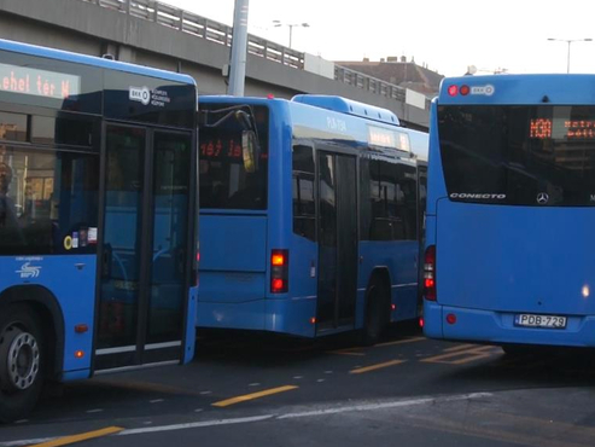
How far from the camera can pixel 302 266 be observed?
45.1 ft

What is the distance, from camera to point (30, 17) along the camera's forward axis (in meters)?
25.0

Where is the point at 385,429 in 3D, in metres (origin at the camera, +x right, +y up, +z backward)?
(0.73, -1.70, -9.59)

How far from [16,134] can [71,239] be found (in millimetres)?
1083

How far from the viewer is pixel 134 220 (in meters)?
10.8

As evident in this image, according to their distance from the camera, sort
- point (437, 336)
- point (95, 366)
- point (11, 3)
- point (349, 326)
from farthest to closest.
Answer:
point (11, 3) > point (349, 326) > point (437, 336) > point (95, 366)

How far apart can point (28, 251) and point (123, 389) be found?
2.60 m

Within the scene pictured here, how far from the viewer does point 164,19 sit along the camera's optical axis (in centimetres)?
3107

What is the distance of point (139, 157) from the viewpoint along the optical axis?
35.4 ft

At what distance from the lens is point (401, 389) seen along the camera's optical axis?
12.0 meters

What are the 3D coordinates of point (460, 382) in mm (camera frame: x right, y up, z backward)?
(1773, -1727, -12620)

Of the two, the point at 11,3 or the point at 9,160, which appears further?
the point at 11,3

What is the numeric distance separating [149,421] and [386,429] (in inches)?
78.0

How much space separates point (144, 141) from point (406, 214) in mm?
7086

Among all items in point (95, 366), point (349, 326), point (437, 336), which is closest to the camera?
point (95, 366)

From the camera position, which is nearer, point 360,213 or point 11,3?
point 360,213

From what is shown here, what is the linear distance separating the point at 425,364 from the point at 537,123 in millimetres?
3505

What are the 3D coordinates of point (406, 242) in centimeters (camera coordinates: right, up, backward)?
(160, -28, -1713)

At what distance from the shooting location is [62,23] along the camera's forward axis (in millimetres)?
26110

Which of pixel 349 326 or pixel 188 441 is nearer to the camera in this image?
pixel 188 441

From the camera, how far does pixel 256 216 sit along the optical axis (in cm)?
1346

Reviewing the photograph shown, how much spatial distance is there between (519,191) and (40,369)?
212 inches

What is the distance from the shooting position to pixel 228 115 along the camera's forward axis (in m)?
13.6
